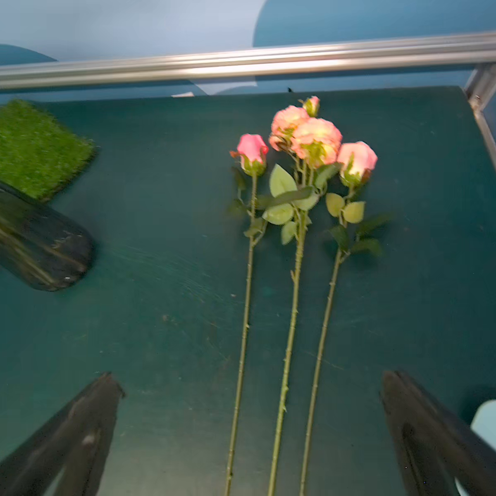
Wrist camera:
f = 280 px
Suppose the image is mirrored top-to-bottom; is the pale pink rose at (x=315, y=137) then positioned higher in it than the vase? no
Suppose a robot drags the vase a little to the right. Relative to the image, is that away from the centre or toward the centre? toward the centre
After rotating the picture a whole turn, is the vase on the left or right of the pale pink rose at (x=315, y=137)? left
